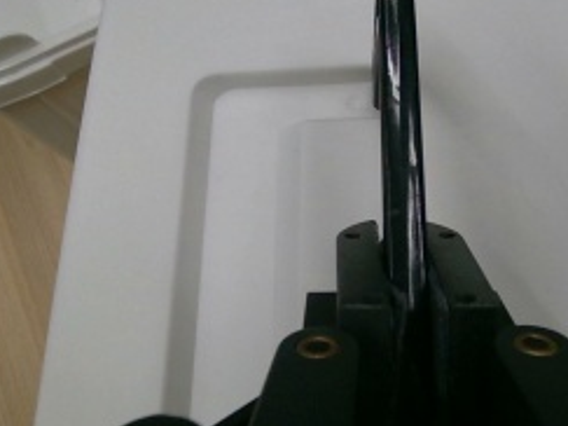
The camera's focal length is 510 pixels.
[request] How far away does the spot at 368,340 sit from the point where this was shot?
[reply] Around 76 millimeters.
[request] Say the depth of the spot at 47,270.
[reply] Around 349 millimeters.
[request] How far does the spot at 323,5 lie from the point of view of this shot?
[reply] Around 197 millimeters.
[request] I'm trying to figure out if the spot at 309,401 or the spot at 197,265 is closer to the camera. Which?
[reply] The spot at 309,401.
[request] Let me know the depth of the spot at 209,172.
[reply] Around 190 millimeters.
